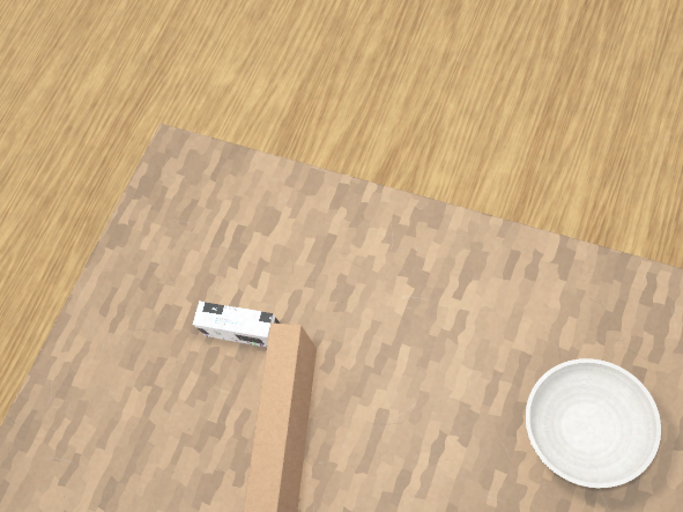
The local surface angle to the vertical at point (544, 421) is 57 degrees.
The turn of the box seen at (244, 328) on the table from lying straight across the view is 12 degrees.
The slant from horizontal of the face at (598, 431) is 0 degrees.
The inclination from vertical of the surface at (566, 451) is 64 degrees.
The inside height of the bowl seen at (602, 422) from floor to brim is 4.3 centimetres.
